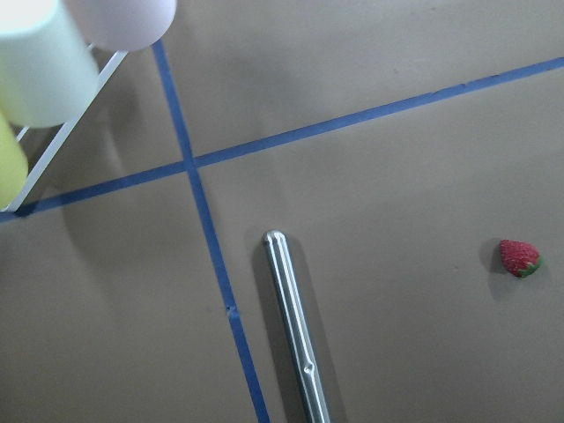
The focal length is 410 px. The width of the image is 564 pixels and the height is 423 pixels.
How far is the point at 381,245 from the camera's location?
0.373 m

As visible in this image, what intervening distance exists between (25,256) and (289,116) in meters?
0.258

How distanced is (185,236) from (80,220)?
90 mm

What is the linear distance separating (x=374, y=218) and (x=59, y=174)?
0.280 metres

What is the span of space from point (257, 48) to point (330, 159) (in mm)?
121

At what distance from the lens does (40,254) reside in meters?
0.349

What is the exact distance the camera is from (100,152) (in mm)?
358

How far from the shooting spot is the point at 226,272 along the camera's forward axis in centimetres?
36.0

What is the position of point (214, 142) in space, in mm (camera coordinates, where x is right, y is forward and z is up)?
(-61, 366, 64)

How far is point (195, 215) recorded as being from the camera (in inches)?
14.23

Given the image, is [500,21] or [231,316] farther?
[500,21]

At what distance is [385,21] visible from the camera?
0.386 m

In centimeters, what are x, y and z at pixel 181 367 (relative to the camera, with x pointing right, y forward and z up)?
(-8.6, 35.3, -13.2)

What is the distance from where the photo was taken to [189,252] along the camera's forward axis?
1.178 feet

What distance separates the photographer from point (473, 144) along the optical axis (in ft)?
1.267

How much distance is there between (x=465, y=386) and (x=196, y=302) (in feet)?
0.836

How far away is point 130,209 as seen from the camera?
14.06 inches

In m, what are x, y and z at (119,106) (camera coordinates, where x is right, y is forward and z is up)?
(-0.144, 0.361, 0.095)

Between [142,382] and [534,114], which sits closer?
[142,382]

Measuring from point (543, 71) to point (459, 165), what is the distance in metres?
0.128
